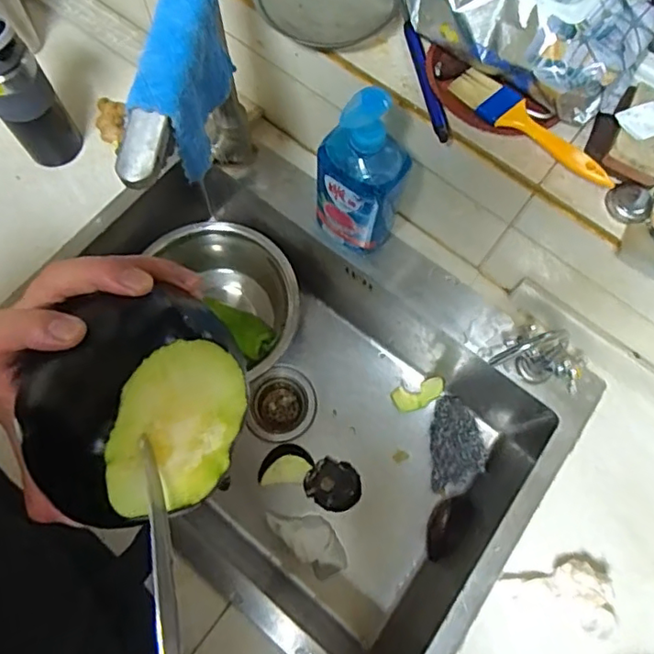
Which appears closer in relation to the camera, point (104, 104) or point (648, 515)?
point (648, 515)

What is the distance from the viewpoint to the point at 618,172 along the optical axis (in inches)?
21.00

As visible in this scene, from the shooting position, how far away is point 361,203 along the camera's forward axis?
617 millimetres

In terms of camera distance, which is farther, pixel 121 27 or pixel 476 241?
pixel 121 27

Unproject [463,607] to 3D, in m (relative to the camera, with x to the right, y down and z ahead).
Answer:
(0.144, 0.289, 0.643)

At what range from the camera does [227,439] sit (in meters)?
0.30

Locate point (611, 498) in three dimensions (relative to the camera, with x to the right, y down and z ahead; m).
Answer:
(0.330, 0.194, 0.693)

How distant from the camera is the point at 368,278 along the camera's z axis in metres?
0.76

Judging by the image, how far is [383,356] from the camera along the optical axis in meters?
0.92

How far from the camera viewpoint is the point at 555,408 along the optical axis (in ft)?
2.34

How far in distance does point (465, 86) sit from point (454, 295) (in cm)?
26.8

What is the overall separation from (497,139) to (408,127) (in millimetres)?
100

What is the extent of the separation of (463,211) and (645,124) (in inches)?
10.33

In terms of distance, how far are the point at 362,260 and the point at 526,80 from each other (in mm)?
309

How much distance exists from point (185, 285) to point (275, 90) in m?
0.55

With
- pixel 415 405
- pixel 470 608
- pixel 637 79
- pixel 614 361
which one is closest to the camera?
pixel 637 79

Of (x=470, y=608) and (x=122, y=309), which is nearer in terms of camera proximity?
(x=122, y=309)

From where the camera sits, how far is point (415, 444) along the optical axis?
884 mm

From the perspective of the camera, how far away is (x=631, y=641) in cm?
64.5

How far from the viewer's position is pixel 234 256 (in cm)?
91.7

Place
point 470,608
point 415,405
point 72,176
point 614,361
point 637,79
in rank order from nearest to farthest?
point 637,79 → point 470,608 → point 614,361 → point 72,176 → point 415,405

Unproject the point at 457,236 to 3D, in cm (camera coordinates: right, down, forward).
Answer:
(17.8, -12.7, 76.6)

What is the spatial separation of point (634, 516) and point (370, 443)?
359 mm
